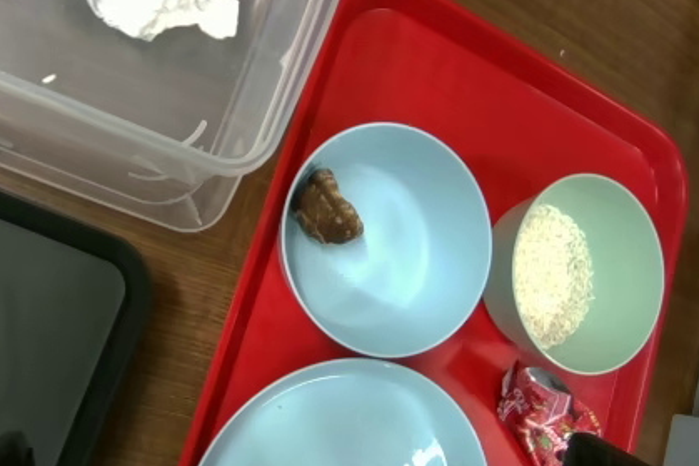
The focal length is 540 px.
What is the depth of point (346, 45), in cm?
32.4
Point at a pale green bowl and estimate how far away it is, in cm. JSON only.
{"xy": [589, 197], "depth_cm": 34.4}
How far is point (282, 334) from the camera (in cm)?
30.5
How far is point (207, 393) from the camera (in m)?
0.277
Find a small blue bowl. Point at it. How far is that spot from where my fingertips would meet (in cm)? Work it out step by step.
Where the fingertips would meet: at (297, 460), depth ~ 9.5 cm
Small blue bowl: at (389, 286), depth ~ 32.3 cm
Forward = object depth - fingertip depth = 32.3 - 9.5 = 22.8 cm
Right of the fingertips ~ 5.3 cm
Down from the fingertips ~ -2.3 cm
Distance = sqrt(forward**2 + right**2 + down**2) = sqrt(22.8**2 + 5.3**2 + (-2.3)**2) = 23.5 cm
